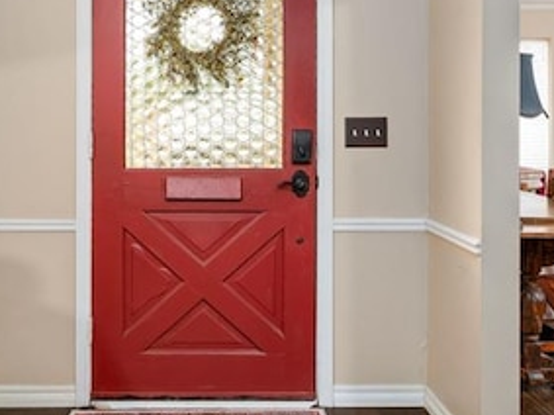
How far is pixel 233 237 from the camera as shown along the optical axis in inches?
111

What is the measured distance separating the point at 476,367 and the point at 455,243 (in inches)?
18.1

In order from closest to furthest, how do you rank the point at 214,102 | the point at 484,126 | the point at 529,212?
the point at 484,126, the point at 214,102, the point at 529,212

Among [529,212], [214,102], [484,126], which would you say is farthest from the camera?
[529,212]

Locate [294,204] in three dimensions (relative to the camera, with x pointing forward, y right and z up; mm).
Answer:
(2840, 69, 23)

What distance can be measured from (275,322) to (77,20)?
5.33 ft

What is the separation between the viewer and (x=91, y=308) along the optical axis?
2.79 m

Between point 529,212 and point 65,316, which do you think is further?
point 529,212

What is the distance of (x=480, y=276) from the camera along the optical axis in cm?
242

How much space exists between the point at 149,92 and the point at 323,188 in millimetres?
899

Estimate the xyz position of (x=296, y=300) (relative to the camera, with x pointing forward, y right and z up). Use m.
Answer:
(2.89, 0.07, -0.41)

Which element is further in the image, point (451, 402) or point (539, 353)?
point (539, 353)

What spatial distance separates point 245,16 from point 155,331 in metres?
1.48

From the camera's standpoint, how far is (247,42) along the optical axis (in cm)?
274

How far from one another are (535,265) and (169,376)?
1888 millimetres

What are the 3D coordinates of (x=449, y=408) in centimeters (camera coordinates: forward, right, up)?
(275, 68, -80)

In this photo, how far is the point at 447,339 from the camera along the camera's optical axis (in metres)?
2.76

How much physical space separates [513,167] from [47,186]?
6.29 ft

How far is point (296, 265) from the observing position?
287 centimetres

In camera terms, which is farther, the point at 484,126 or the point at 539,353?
the point at 539,353

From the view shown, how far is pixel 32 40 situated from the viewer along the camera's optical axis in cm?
260

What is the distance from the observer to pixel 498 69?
231 cm

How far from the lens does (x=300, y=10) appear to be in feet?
8.96
